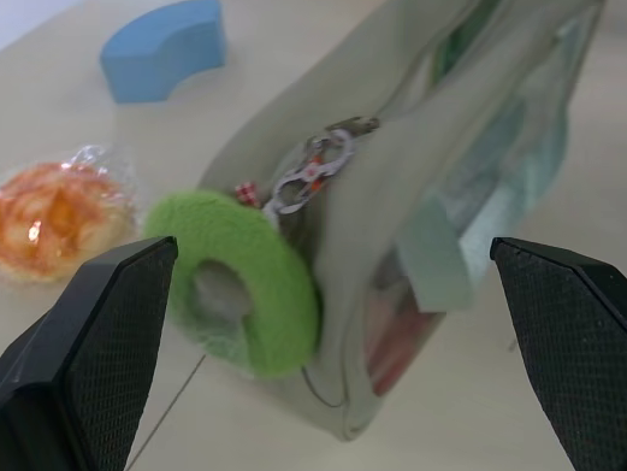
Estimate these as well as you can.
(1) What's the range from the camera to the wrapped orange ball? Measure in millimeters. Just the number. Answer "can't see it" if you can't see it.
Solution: 301
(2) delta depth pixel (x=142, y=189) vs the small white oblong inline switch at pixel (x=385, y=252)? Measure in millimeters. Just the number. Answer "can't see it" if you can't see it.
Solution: can't see it
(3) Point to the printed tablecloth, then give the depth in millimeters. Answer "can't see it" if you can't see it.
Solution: can't see it
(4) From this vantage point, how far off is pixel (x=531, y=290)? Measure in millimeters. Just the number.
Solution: 89
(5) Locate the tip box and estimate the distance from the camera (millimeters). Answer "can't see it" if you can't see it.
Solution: can't see it
